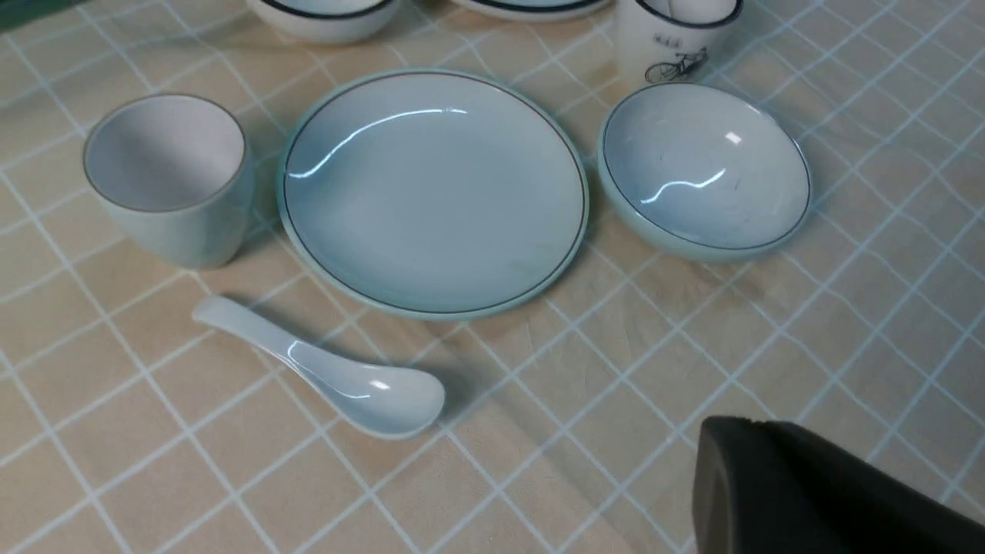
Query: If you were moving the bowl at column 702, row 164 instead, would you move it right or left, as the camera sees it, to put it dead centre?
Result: left
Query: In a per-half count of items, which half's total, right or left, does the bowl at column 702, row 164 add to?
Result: right
